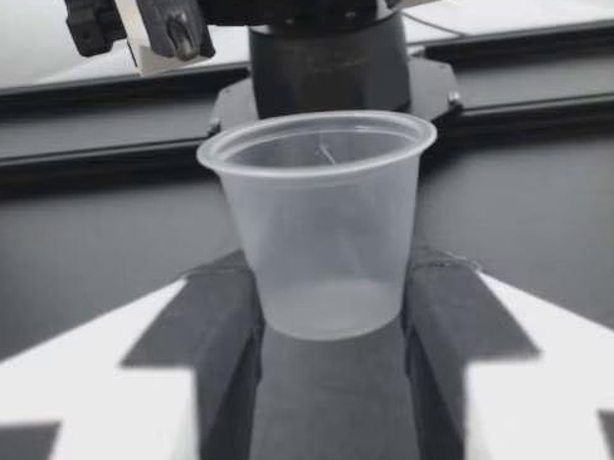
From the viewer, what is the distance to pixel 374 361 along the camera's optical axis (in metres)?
0.411

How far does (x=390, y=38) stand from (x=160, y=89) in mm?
281

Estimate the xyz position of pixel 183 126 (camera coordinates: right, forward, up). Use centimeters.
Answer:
(-10.8, 70.5, 9.1)

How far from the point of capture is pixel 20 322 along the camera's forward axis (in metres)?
0.488

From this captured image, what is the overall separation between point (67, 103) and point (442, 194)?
1.383 ft

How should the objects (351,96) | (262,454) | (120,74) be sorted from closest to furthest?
1. (262,454)
2. (351,96)
3. (120,74)

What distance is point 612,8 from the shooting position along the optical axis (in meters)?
0.818

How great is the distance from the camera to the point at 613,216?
488mm

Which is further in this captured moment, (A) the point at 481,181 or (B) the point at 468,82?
(B) the point at 468,82

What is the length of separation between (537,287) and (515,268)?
0.073 ft

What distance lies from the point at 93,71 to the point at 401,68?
0.416m

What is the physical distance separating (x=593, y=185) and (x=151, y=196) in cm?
31.4

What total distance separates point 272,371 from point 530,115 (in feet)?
1.010

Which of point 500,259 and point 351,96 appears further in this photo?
point 351,96

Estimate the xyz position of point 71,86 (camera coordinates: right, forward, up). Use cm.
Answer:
(-23.1, 79.5, 14.1)

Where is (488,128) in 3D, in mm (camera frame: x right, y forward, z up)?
(139, 609, 78)

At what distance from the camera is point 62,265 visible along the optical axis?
0.538 m

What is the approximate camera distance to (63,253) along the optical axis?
0.552m

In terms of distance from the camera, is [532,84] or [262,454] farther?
[532,84]

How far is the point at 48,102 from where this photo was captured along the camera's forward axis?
794mm

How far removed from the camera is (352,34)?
56.8cm

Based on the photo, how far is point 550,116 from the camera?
0.600 meters

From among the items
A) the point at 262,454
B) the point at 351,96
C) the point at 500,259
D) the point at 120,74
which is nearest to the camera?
the point at 262,454
